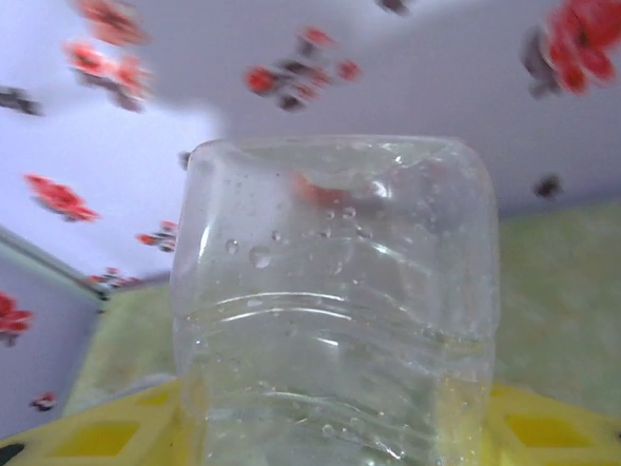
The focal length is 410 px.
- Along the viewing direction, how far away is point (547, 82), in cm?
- 40.5 centimeters.
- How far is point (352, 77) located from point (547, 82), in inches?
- 7.7 inches.
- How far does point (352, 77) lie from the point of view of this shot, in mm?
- 428 millimeters.
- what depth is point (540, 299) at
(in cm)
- 46.8 centimeters.
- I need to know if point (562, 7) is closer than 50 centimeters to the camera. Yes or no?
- Yes.
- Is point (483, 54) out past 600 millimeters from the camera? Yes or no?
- No.
